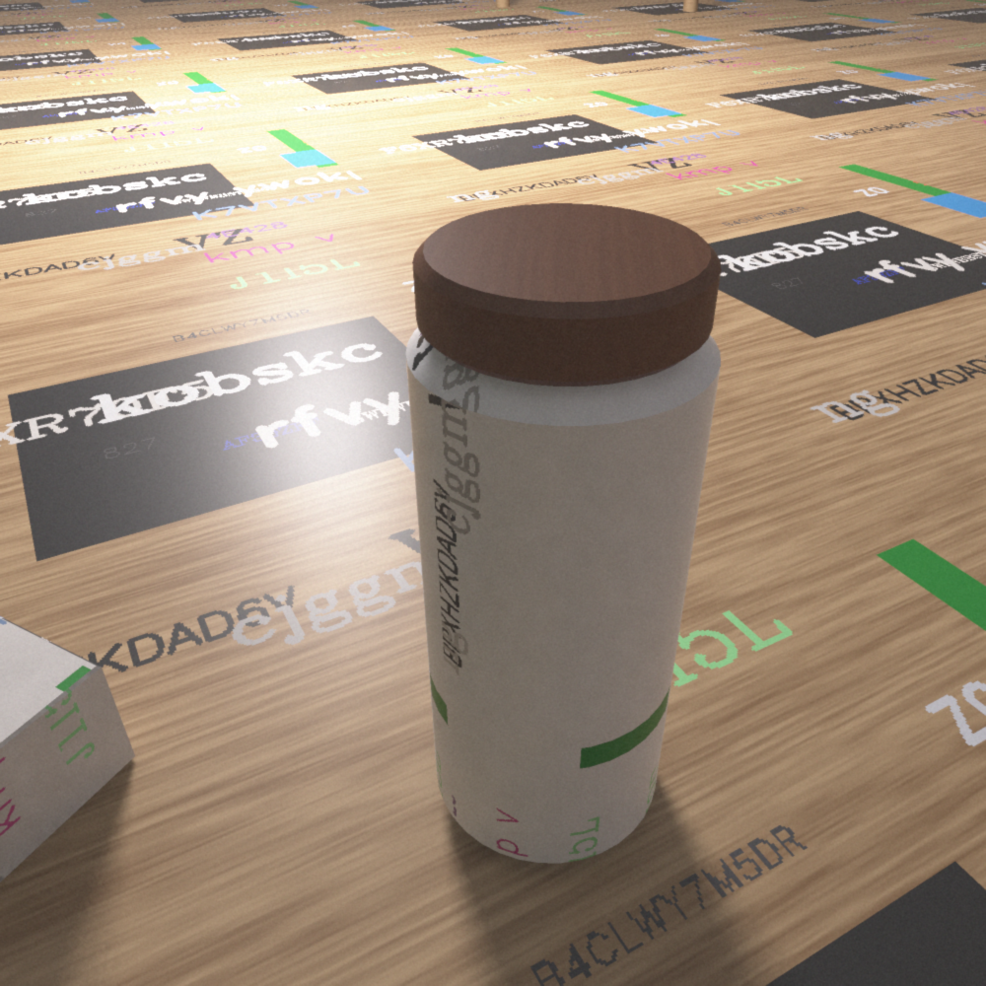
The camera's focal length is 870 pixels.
(1) What's the distance to the spot at pixel <438, 793> from the camera position? A rough figure will do.
Solution: About 24 cm.
(2) depth of the jar @ <557, 508>
A rough figure will do.
Solution: About 15 cm.
(3) Less than 40 cm from the camera: is that where the spot at pixel <577, 739> is? Reply YES or NO.
Solution: YES.
(4) Which is farther away in this picture, the spot at pixel <582, 376> or the spot at pixel <439, 796>?
Solution: The spot at pixel <439, 796>.
(5) Give me the depth of the spot at pixel <230, 452>. A rough figure will do.
Solution: About 39 cm.
(6) From the jar @ <557, 508>, how far is the spot at pixel <439, 796>? A rough figure will do.
Solution: About 12 cm.
